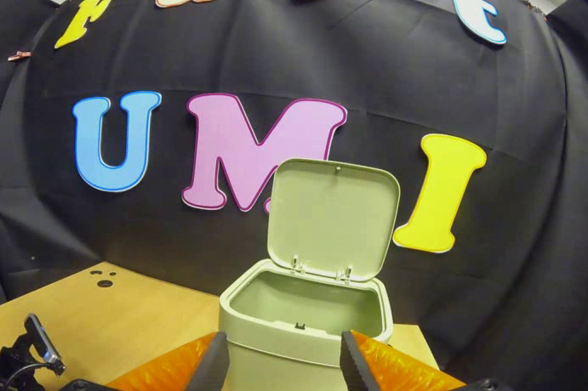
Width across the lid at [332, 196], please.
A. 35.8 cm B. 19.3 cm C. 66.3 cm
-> B. 19.3 cm
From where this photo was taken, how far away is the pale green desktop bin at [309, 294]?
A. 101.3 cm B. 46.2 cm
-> B. 46.2 cm
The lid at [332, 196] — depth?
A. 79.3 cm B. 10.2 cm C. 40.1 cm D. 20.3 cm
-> C. 40.1 cm
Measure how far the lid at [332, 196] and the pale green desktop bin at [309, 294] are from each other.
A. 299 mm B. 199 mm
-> B. 199 mm
